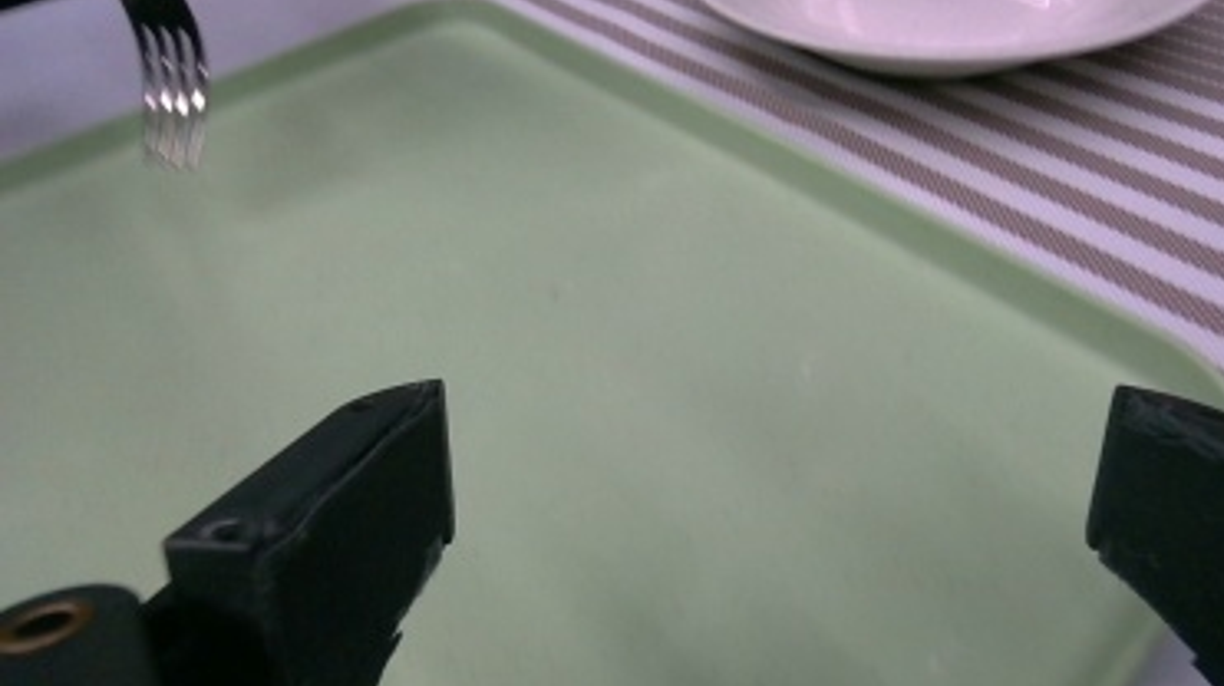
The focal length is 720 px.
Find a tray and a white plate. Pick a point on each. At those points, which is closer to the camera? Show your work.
Tray: pixel (780, 394), depth ~ 18.4 cm
White plate: pixel (945, 18), depth ~ 30.2 cm
Compare the depths: 18.4 < 30.2
Answer: tray
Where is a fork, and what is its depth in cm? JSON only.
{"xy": [183, 100], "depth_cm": 26.3}
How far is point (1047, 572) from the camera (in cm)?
14.8
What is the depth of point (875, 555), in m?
0.154
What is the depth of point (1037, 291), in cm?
19.0
